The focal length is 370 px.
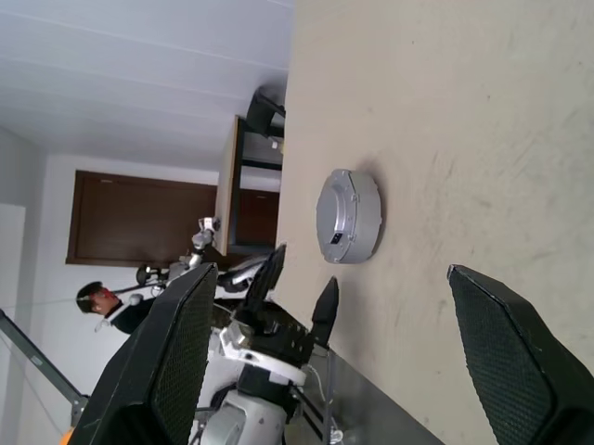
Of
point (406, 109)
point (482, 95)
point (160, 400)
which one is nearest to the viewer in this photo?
point (160, 400)

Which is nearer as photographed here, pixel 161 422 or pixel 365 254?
pixel 161 422

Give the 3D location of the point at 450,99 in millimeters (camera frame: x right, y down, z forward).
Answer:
(105, -83, 245)

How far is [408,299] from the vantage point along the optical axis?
0.894 ft

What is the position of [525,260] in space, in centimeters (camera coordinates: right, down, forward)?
(11.6, 1.9, 18.2)

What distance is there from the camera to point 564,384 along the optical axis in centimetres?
6.2

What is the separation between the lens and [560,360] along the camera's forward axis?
66 millimetres

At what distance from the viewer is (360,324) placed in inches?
13.50

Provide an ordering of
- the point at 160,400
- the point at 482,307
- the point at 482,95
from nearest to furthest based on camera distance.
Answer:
the point at 160,400, the point at 482,307, the point at 482,95

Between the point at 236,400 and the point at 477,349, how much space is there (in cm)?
24.8

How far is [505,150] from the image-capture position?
199 millimetres

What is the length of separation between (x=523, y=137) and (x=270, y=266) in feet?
0.726

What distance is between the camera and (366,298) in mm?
337

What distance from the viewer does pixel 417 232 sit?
27.2cm

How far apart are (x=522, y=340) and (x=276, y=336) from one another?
0.253m

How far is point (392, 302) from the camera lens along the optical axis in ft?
0.963

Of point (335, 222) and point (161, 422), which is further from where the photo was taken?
point (335, 222)

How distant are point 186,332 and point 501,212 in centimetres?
18.4

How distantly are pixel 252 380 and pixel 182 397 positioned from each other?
9.49 inches

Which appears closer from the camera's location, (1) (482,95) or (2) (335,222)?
(1) (482,95)

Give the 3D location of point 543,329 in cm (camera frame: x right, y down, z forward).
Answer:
(4.9, 2.1, 7.2)

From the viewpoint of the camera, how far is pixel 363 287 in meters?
0.345

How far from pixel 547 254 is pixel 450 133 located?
104 mm
